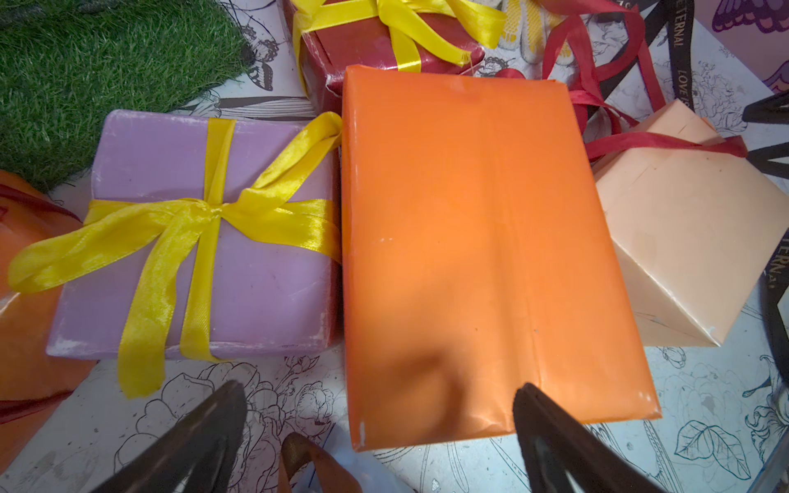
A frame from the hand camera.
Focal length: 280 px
<question>Does the right side of the frame lie nearer to the lilac box at column 275, row 283 than the left side does?</question>
<answer>no</answer>
<question>If you faced the camera, which of your ears, left or right, would be nearer to the lilac box at column 275, row 283?</question>
<answer>right</answer>
